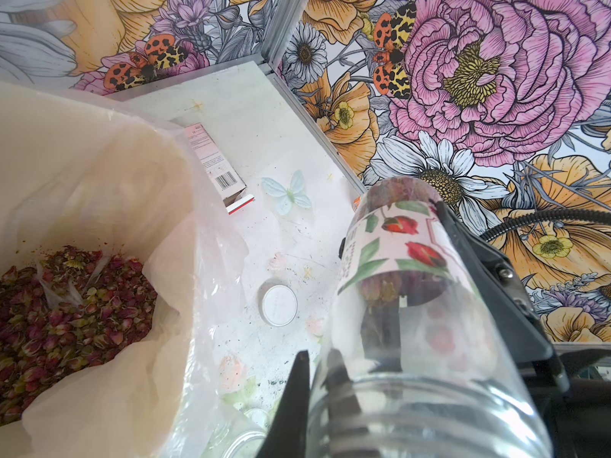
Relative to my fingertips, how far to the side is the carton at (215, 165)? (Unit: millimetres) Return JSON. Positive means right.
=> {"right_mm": -176}
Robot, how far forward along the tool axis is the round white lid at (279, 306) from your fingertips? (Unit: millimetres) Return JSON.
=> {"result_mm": 276}
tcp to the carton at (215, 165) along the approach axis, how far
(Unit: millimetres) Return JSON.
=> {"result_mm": 362}
